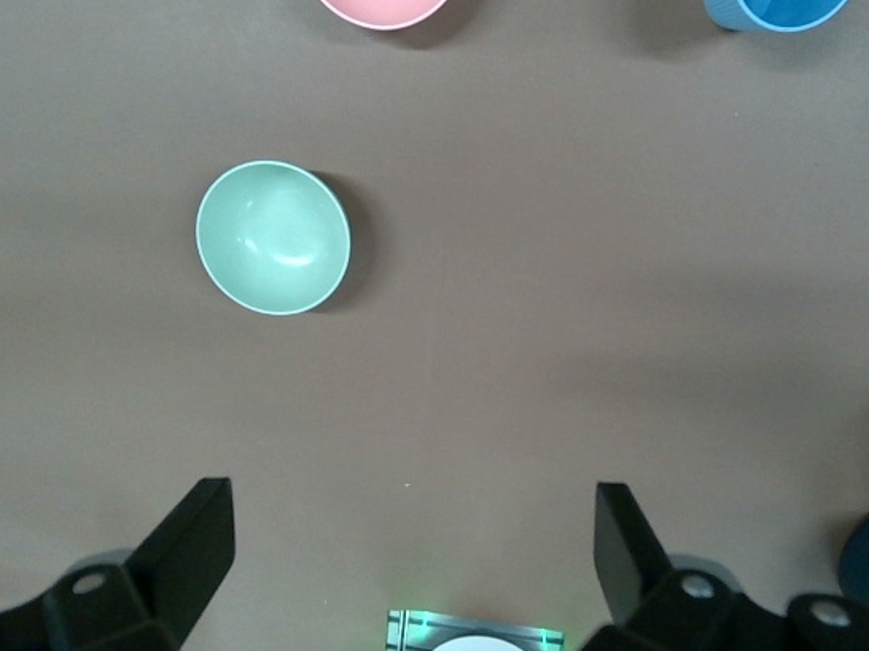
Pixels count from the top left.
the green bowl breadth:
13.3 cm
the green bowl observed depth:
57.4 cm
